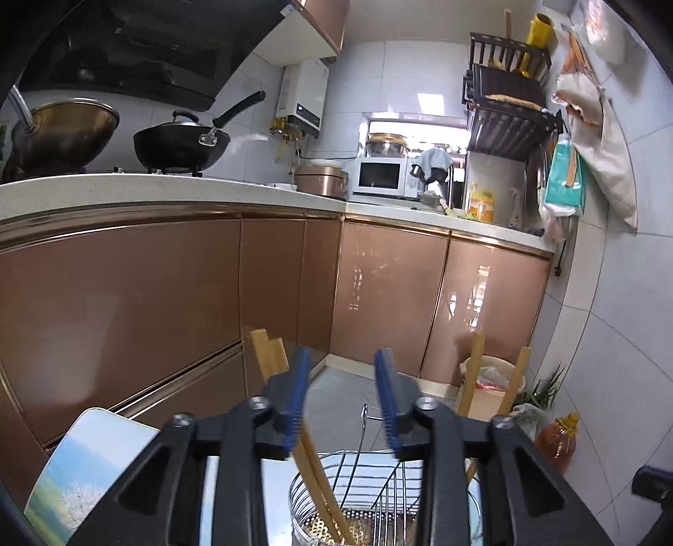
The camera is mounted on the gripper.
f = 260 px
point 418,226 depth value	96.5 cm
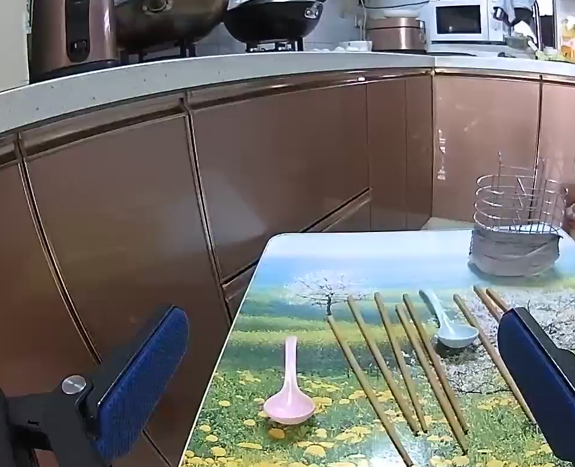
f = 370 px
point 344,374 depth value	38.5 cm
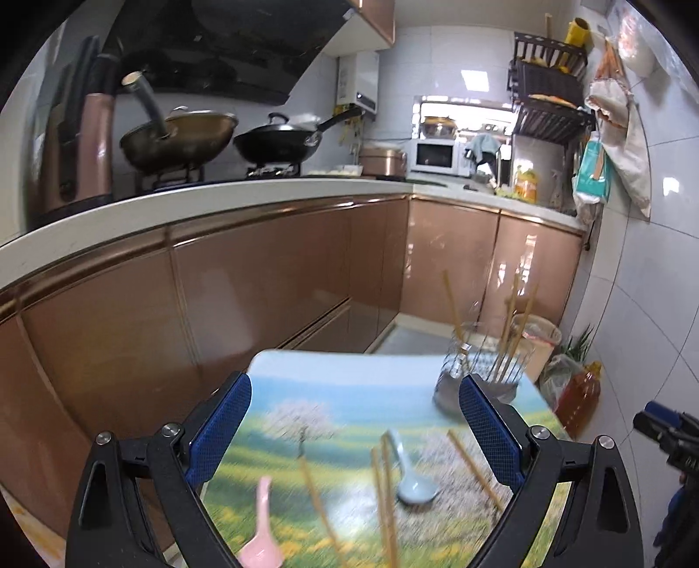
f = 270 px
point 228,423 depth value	8.4 cm
